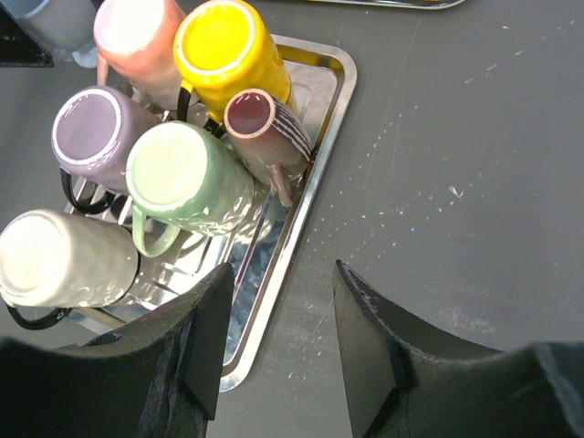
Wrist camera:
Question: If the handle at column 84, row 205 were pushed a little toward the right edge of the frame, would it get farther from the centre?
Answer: no

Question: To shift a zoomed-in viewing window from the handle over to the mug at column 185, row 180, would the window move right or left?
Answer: right

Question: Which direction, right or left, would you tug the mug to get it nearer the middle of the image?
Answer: right

